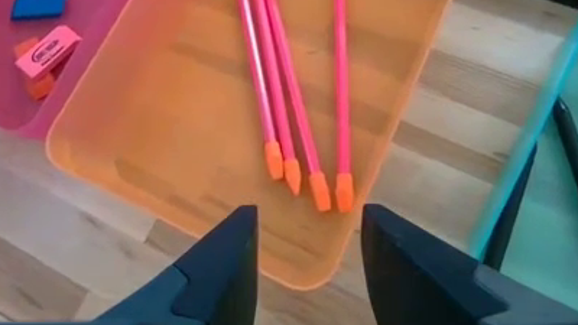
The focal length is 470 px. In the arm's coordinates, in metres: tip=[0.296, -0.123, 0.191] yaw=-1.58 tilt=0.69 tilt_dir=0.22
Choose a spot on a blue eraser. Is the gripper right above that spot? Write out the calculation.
Blue eraser: pixel (35, 5)
Where the gripper would land: (344, 268)
Offset right in the picture ≈ -0.242 m
Offset up in the picture ≈ 0.209 m
Picture right, in the arm's axes = (cos(yaw), sin(yaw)) = (cos(-1.58), sin(-1.58)) = (-0.009, -1.000)
Picture up, in the arm's axes = (-sin(yaw), cos(yaw)) = (1.000, -0.009)
Move = offset right · picture right + offset up · picture up = -0.242 · (-0.009, -1.000) + 0.209 · (1.000, -0.009) = (0.211, 0.240) m
New position = tip + move = (0.296, -0.123) + (0.211, 0.240) = (0.507, 0.117) m
Distance to move = √(0.211² + 0.240²) = 0.320 m
Lined up (within 0.02 m)? 0.320 ≥ 0.02, so no
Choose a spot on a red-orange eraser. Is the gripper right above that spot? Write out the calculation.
Red-orange eraser: pixel (343, 179)
Where the gripper would land: (344, 268)
Offset right in the picture ≈ 0.001 m
Offset up in the picture ≈ 0.056 m
Picture right, in the arm's axes = (cos(yaw), sin(yaw)) = (cos(-1.58), sin(-1.58)) = (-0.009, -1.000)
Picture up, in the arm's axes = (-sin(yaw), cos(yaw)) = (1.000, -0.009)
Move = offset right · picture right + offset up · picture up = 0.001 · (-0.009, -1.000) + 0.056 · (1.000, -0.009) = (0.056, -0.002) m
New position = tip + move = (0.296, -0.123) + (0.056, -0.002) = (0.352, -0.125) m
Distance to move = √(0.056² + (-0.002)²) = 0.056 m
Lined up (within 0.02 m)? 0.056 ≥ 0.02, so no
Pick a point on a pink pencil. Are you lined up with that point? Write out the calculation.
Pink pencil: pixel (272, 149)
Where the gripper would land: (344, 268)
Offset right in the picture ≈ -0.045 m
Offset up in the picture ≈ 0.079 m
Picture right, in the arm's axes = (cos(yaw), sin(yaw)) = (cos(-1.58), sin(-1.58)) = (-0.009, -1.000)
Picture up, in the arm's axes = (-sin(yaw), cos(yaw)) = (1.000, -0.009)
Move = offset right · picture right + offset up · picture up = -0.045 · (-0.009, -1.000) + 0.079 · (1.000, -0.009) = (0.079, 0.044) m
New position = tip + move = (0.296, -0.123) + (0.079, 0.044) = (0.375, -0.079) m
Distance to move = √(0.079² + 0.044²) = 0.090 m
Lined up (within 0.02 m)? 0.090 ≥ 0.02, so no
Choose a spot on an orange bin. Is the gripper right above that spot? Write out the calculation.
Orange bin: pixel (156, 129)
Where the gripper would land: (344, 268)
Offset right in the picture ≈ -0.133 m
Offset up in the picture ≈ 0.100 m
Picture right, in the arm's axes = (cos(yaw), sin(yaw)) = (cos(-1.58), sin(-1.58)) = (-0.009, -1.000)
Picture up, in the arm's axes = (-sin(yaw), cos(yaw)) = (1.000, -0.009)
Move = offset right · picture right + offset up · picture up = -0.133 · (-0.009, -1.000) + 0.100 · (1.000, -0.009) = (0.101, 0.132) m
New position = tip + move = (0.296, -0.123) + (0.101, 0.132) = (0.397, 0.009) m
Distance to move = √(0.101² + 0.132²) = 0.166 m
Lined up (within 0.02 m)? 0.166 ≥ 0.02, so no
